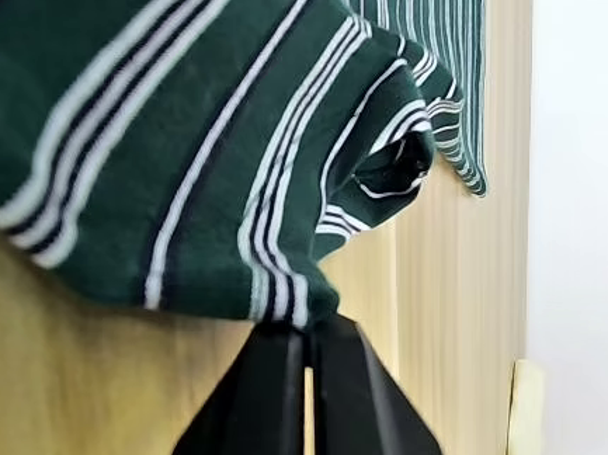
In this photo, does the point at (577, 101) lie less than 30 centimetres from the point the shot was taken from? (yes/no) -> no
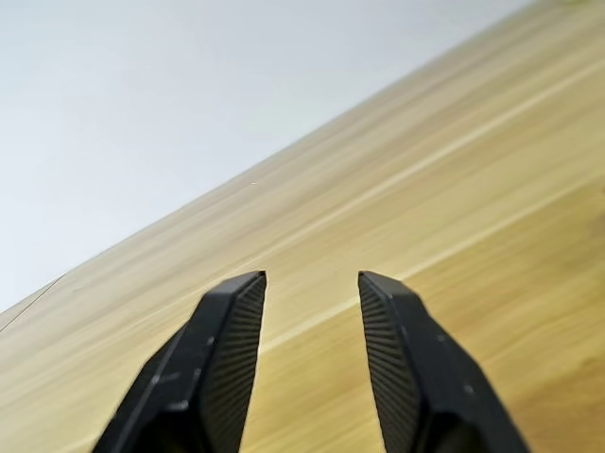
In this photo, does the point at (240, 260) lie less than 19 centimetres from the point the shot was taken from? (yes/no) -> no
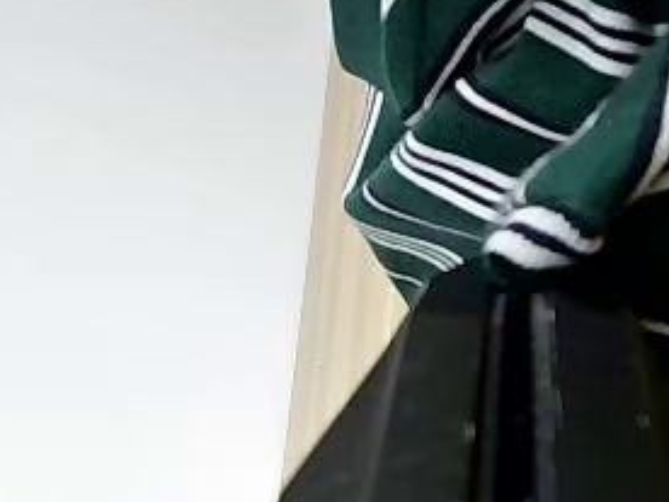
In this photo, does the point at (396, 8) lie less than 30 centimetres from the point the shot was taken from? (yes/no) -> yes
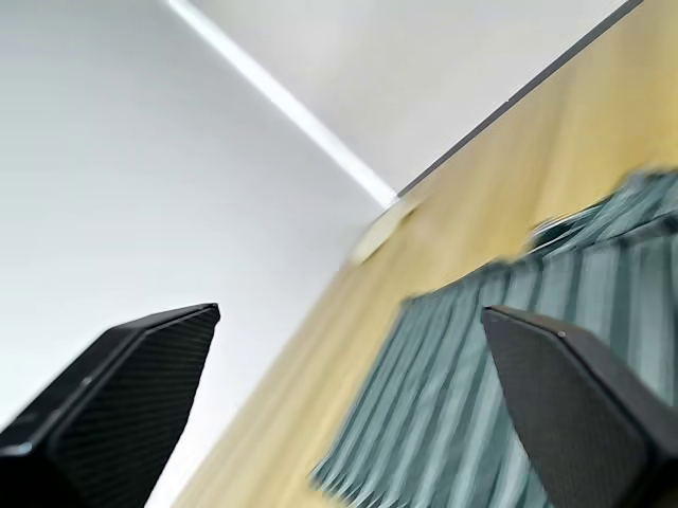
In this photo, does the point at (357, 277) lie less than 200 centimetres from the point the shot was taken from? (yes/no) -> yes
